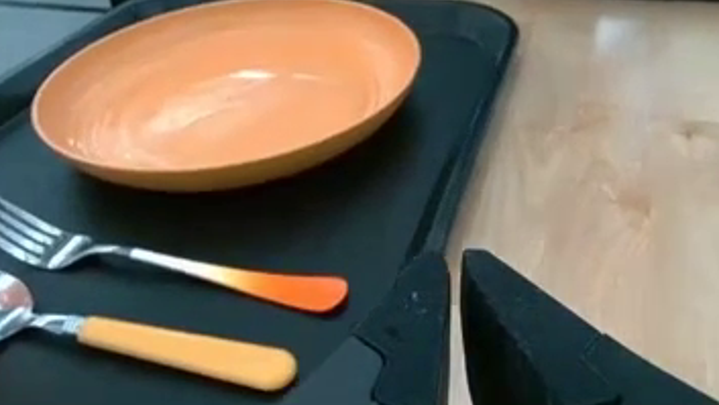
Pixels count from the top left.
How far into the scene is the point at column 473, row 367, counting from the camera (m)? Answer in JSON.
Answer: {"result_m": 0.094}
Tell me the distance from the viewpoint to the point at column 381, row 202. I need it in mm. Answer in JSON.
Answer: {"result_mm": 372}
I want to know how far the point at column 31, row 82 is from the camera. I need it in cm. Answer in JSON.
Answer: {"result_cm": 52.4}
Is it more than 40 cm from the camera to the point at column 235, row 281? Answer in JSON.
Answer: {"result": false}
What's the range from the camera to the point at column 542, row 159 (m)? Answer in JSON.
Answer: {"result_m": 0.390}
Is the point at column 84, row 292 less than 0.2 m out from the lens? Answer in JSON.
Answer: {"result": false}
